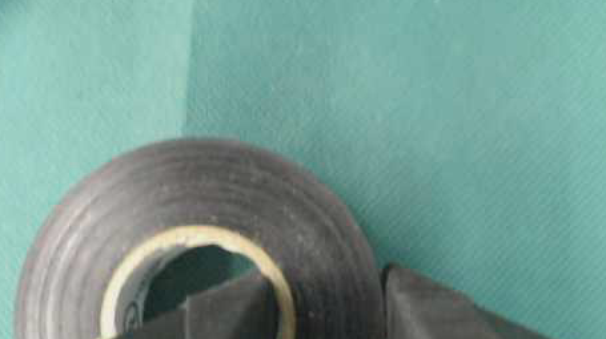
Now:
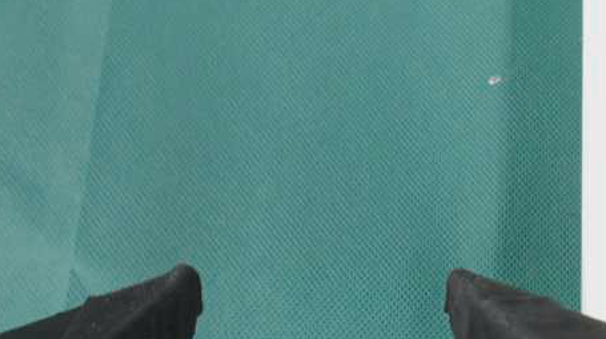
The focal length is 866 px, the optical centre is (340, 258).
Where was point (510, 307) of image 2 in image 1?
on the gripper
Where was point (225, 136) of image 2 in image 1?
hidden
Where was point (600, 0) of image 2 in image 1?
out of view
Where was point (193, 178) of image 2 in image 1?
out of view
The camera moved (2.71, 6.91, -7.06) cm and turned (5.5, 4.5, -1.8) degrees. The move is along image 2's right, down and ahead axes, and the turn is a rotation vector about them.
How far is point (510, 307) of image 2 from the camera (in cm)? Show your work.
Match in image 1: it moves with the camera, so can't triangulate
Depth ≈ 12.7 cm
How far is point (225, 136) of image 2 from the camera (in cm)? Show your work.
Match in image 1: hidden, so can't triangulate
Depth ≈ 25.4 cm
